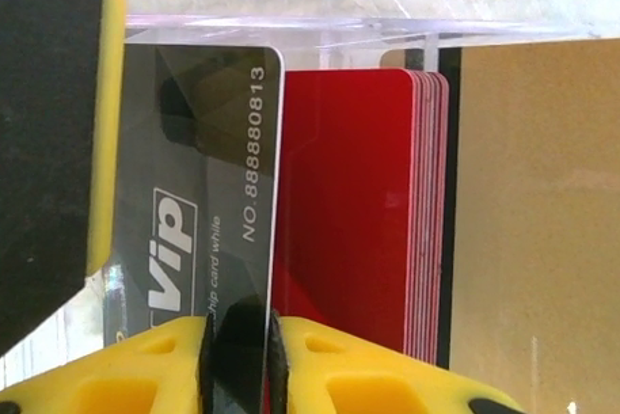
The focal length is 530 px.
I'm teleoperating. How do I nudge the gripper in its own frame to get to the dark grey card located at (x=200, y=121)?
Left by 0.7 centimetres; up by 3.7 centimetres; forward by 1.4 centimetres

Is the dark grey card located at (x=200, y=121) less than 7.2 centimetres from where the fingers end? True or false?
True

